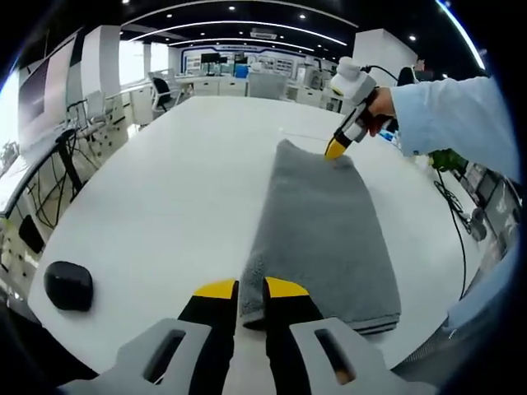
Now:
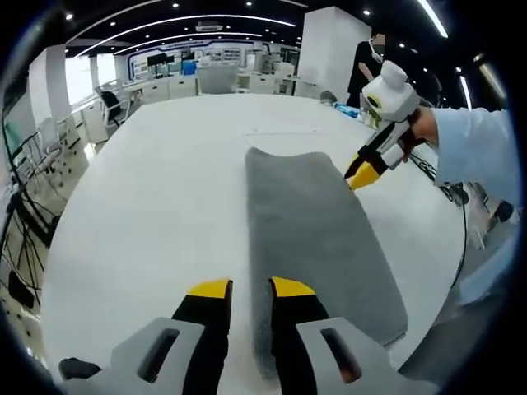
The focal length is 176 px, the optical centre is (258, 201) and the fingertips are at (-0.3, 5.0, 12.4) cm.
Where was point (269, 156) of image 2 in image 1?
[298, 149]
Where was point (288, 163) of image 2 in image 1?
[314, 157]
